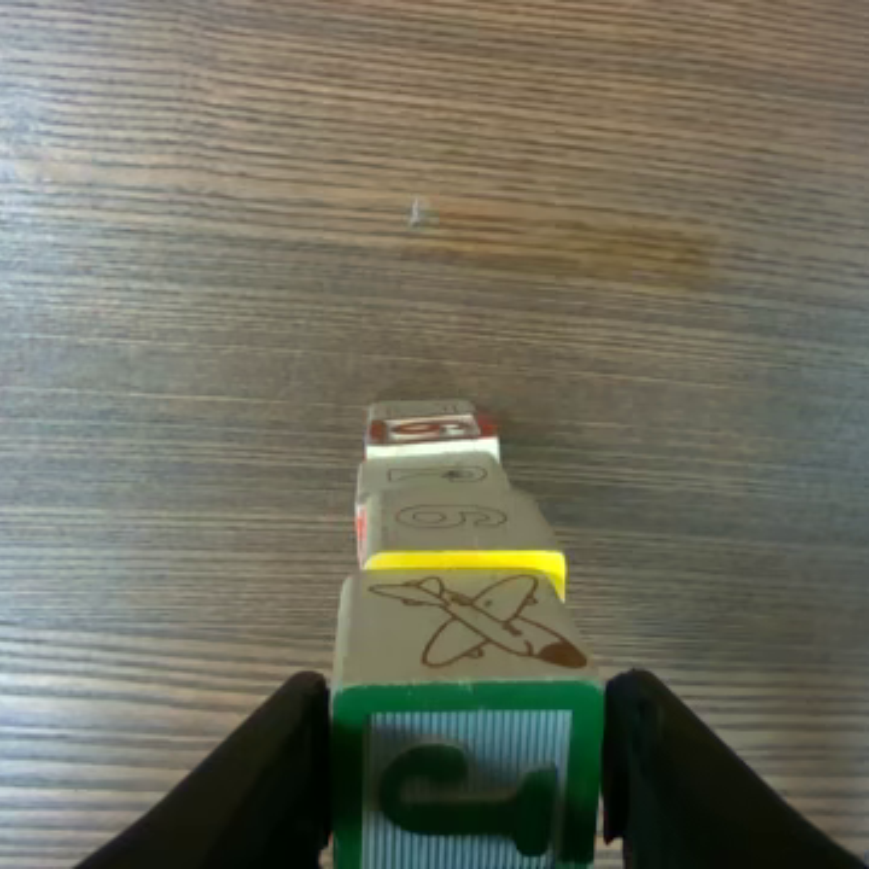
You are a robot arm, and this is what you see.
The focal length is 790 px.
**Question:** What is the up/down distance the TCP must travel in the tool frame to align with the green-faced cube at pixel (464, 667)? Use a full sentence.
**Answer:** The up/down move of the end effector in its own frame that lines it up with the green-faced cube at pixel (464, 667) is 1.0 centimeters up.

